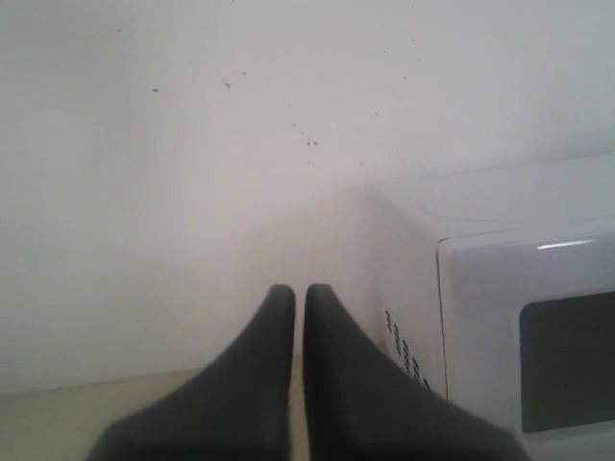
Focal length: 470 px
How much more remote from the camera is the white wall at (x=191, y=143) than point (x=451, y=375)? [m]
0.206 meters.

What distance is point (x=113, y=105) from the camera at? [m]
0.580 meters.

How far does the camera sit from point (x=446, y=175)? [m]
0.635 meters.

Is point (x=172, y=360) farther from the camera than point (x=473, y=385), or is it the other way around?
Point (x=172, y=360).

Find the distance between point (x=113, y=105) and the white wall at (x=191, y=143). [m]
0.101 meters.

